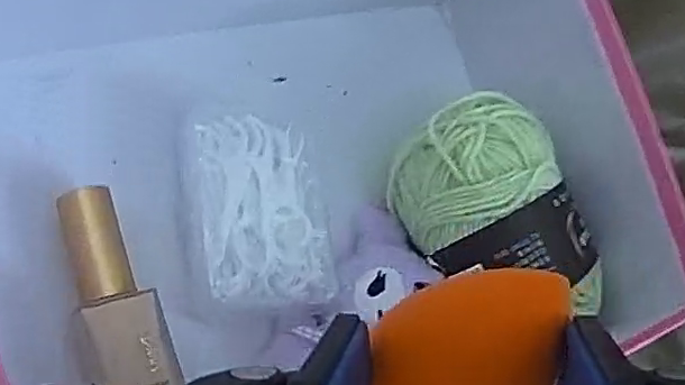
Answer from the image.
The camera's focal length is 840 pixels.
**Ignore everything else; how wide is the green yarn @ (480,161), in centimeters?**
The green yarn @ (480,161): about 5.3cm.

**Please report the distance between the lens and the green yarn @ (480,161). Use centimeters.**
It's roughly 36.5cm from the lens.

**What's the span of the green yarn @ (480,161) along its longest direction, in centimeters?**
Maybe 7.9cm.

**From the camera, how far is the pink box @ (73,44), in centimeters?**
Estimated at 34.5cm.

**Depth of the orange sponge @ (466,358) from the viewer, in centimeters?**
It's about 14.7cm away.

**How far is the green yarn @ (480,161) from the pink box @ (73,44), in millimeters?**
Just about 189mm.

